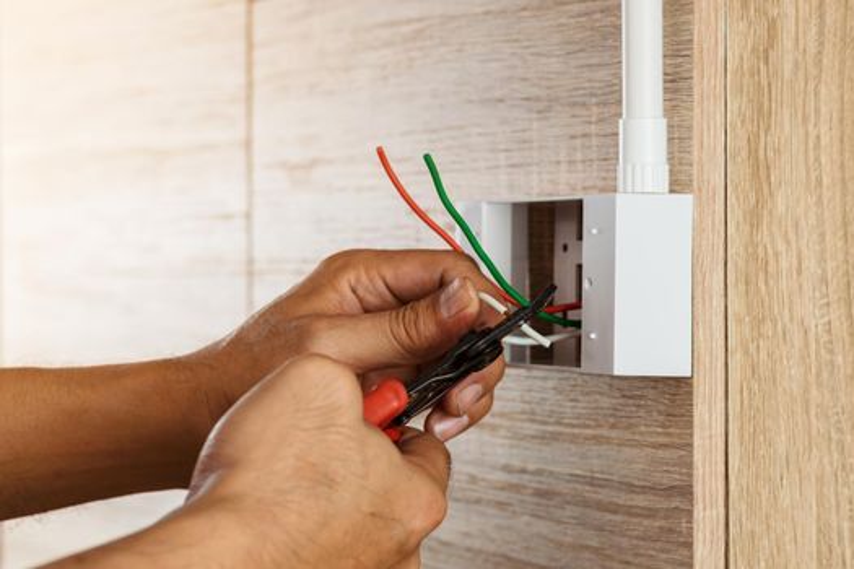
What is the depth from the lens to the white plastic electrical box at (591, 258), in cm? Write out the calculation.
Edge pixels: (460, 212), (694, 212)
Real span parallel to the image plane ~ 9.6 cm
Span in pixels = 694 - 460 = 234 px
Focal length ~ 1850 px
Distance from the camera = focal length * real span / span in pixels = 1850 * 9.6 / 234 = 75.9 cm
